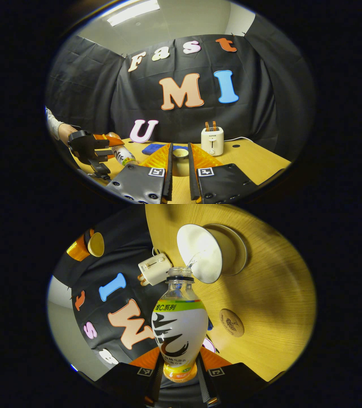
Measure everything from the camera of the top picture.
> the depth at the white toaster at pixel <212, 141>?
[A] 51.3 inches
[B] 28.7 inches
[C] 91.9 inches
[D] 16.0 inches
[D] 16.0 inches
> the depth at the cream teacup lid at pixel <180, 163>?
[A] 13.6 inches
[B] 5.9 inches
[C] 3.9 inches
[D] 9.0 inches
[C] 3.9 inches
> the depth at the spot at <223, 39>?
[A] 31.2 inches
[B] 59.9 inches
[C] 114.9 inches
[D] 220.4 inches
[A] 31.2 inches
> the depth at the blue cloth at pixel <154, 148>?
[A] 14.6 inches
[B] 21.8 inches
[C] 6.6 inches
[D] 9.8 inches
[B] 21.8 inches
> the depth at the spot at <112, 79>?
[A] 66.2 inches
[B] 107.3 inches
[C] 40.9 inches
[C] 40.9 inches
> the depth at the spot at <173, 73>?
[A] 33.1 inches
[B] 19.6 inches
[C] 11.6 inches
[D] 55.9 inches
[A] 33.1 inches
